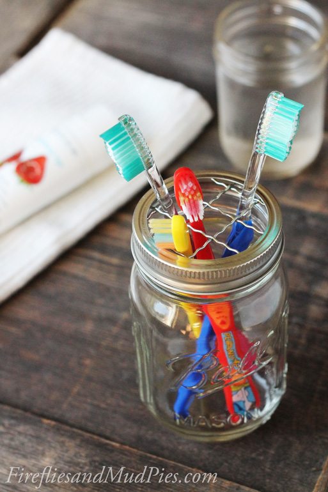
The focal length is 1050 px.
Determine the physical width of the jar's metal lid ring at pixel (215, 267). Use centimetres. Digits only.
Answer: 7.0
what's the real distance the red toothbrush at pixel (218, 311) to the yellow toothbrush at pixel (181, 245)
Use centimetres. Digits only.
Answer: 4.1
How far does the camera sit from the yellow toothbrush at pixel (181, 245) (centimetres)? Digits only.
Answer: 50.1
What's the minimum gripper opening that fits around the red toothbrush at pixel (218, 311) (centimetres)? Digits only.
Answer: 1.4
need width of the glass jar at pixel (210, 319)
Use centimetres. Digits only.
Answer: 8.0
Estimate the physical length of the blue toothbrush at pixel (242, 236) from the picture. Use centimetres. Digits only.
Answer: 15.7
